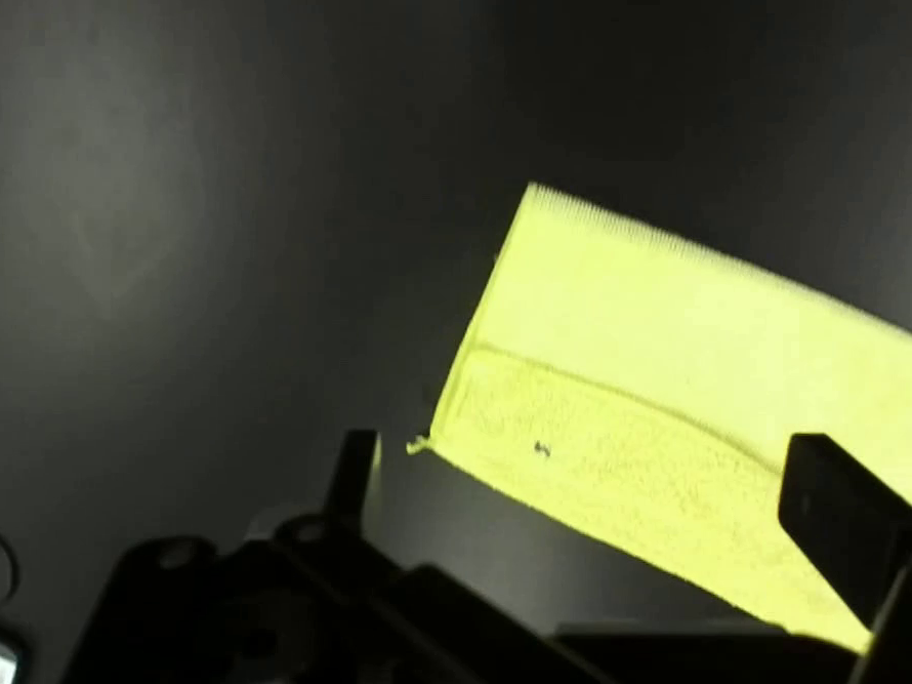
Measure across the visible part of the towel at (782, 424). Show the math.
Real span ≈ 14.9 cm
Opposite edges: (708, 590), (838, 301)
Span in the image = √((838 - 708)² + (590 - 301)²) = 317 px
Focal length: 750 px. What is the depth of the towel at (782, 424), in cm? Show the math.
Depth = focal length · real span / span in the image = 750 · 14.9 / 317 = 35.3 cm
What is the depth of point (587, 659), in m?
0.083
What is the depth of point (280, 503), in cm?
40.1
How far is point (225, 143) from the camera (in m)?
0.346
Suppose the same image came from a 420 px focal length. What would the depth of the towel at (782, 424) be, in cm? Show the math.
Depth = focal length · real span / span in the image = 420 · 14.9 / 317 = 19.7 cm
